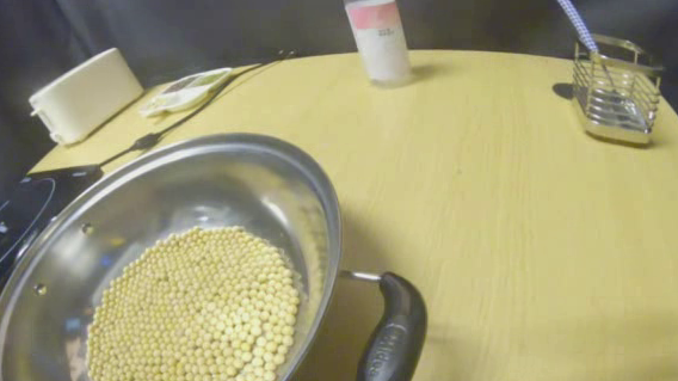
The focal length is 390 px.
> I'd like the distance from the camera to the spot at pixel (54,170).
43.9 centimeters
> I'd like the distance from the camera to the spot at pixel (141,214).
29.7 centimeters
> I'd like the distance from the camera to the spot at pixel (201,26).
69.1 centimeters
> I'd like the distance from the camera to the spot at pixel (509,135).
35.7 centimeters
> I'd like the distance from the camera to the spot at pixel (611,86).
29.8 centimeters
> I'd like the distance from the camera to the spot at pixel (517,198).
28.4 centimeters
> What depth would a depth sensor at the camera report for the spot at pixel (233,73)?
68.6 centimeters
> Kindly provide the distance between the spot at pixel (54,170) and the spot at pixel (611,86).
68.4 centimeters
